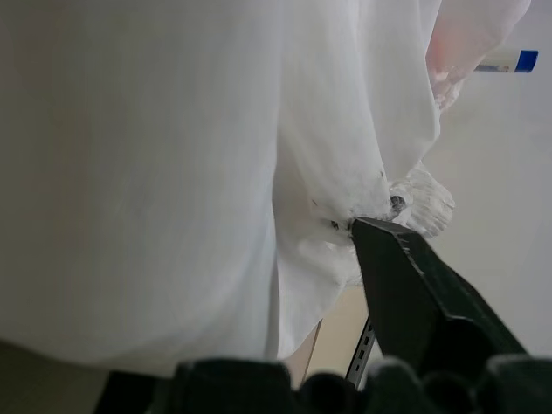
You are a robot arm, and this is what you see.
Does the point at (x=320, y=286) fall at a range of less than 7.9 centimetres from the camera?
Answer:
no
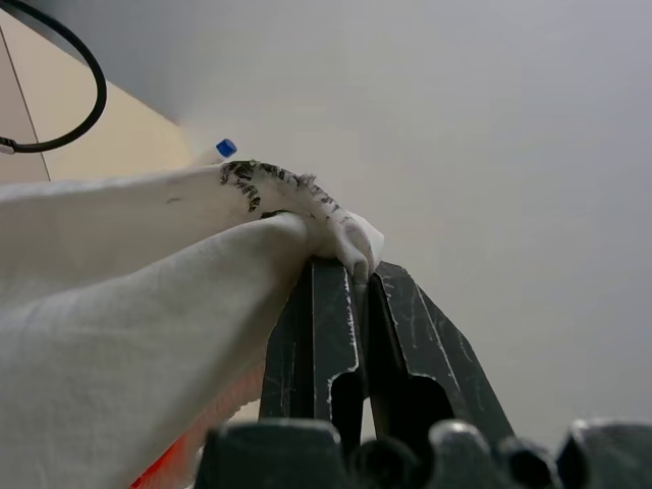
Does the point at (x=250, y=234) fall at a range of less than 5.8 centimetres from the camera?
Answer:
no
